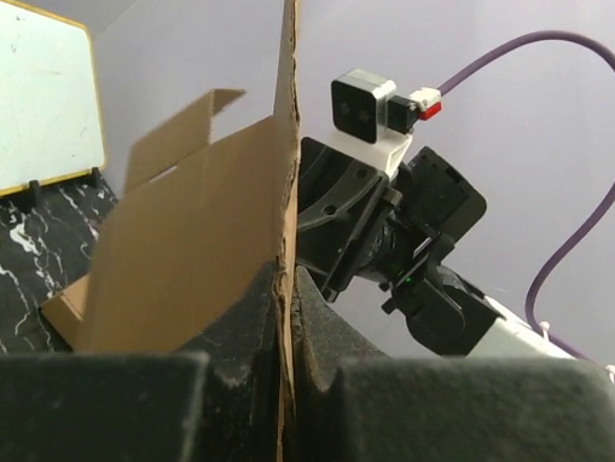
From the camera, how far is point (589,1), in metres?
about 0.630 metres

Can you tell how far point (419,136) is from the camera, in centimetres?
about 69.3 centimetres

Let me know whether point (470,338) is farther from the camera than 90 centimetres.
no

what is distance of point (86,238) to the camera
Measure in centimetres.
about 61.4 centimetres

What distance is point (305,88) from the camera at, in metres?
about 0.737 metres

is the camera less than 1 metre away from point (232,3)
yes

